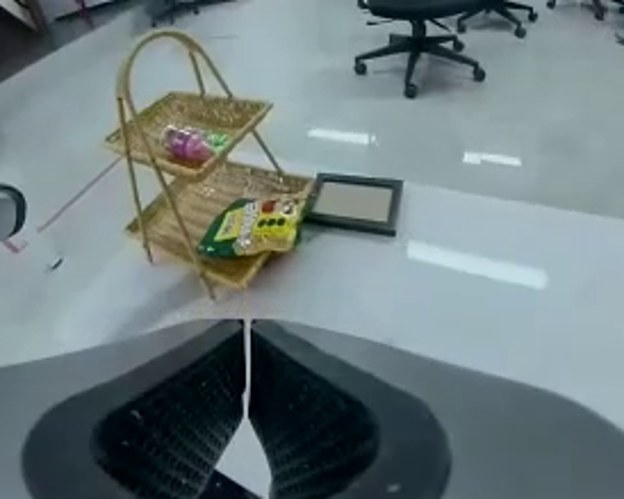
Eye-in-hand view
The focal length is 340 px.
Pixel (331, 48) is at a depth of 2.00 m.
In this image, the depth of pixel (335, 80) is roughly 1.72 m.
From the camera, pixel (256, 19) is more distant than pixel (490, 156) by 1.52 m.
Of pixel (224, 37) and pixel (194, 12), the more remote from the camera is pixel (194, 12).
The camera is separated from pixel (304, 128) by 1.49 m.
